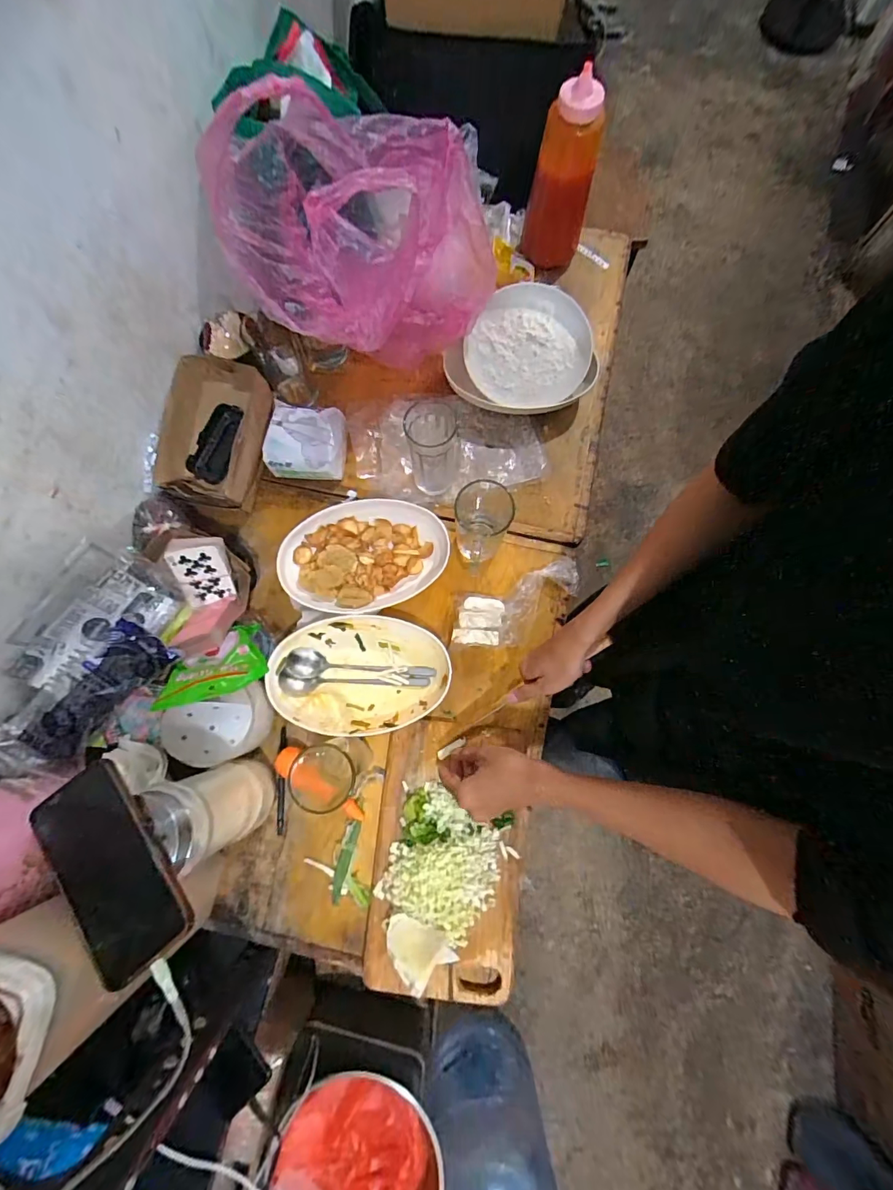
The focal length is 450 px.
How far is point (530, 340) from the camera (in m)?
0.66
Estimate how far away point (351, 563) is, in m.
0.62
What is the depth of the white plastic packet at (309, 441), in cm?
67.2
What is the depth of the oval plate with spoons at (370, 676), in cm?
61.1
